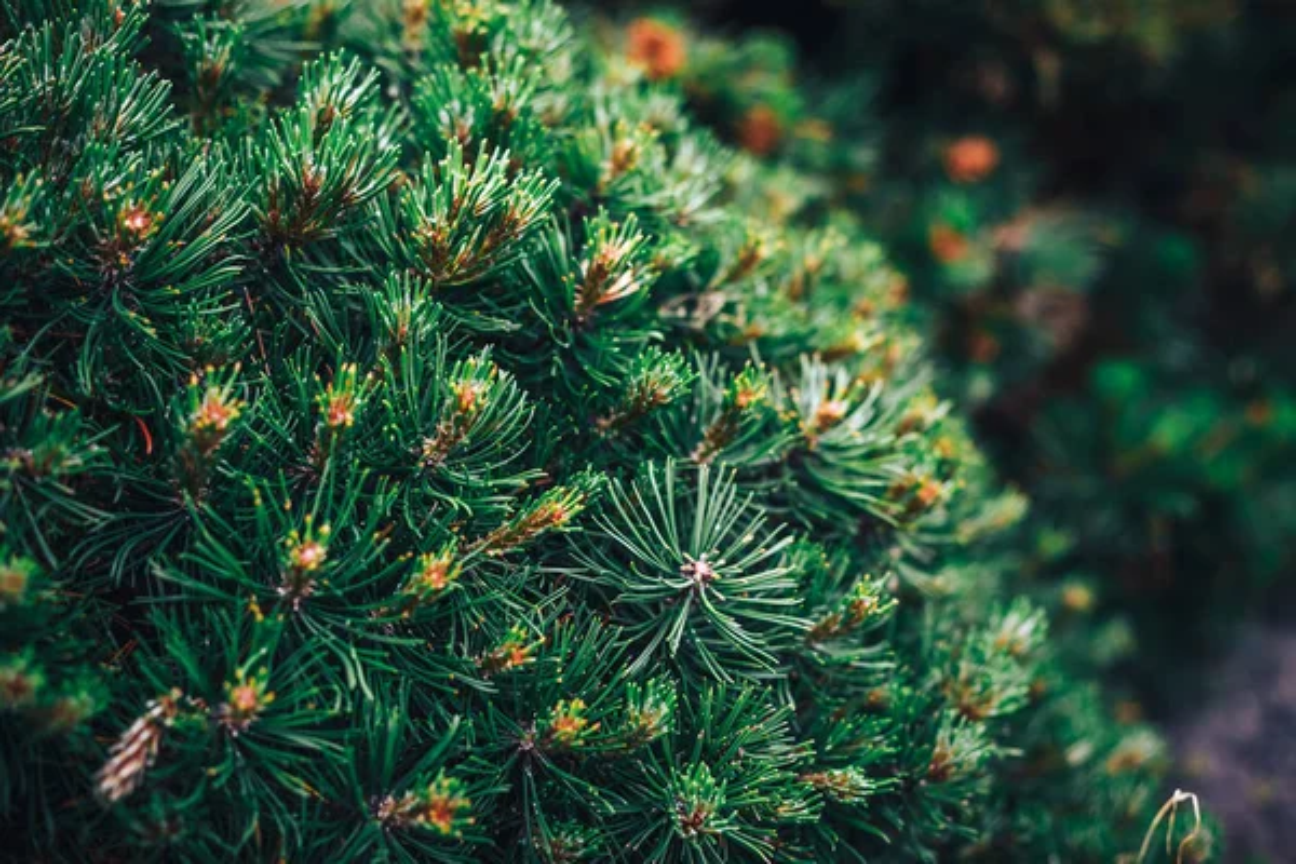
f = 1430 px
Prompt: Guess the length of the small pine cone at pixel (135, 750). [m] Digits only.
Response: 0.040

